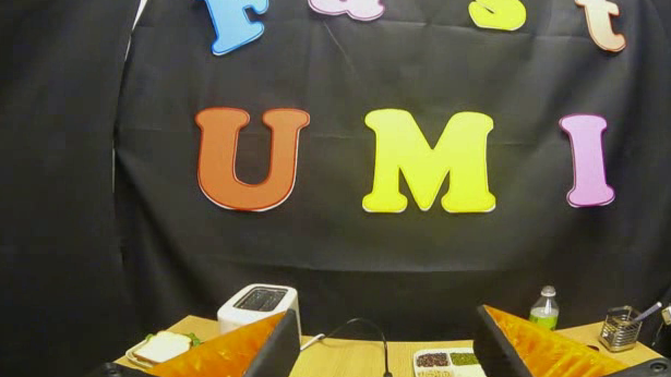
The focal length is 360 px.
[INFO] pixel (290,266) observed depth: 89.5 centimetres.
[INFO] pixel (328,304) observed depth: 87.7 centimetres.
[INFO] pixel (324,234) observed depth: 90.1 centimetres.
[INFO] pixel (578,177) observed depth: 79.6 centimetres.
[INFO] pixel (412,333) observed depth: 83.3 centimetres.
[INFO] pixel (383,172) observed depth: 89.3 centimetres.
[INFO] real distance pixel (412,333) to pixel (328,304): 23.7 centimetres.
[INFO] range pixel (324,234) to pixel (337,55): 54.9 centimetres.
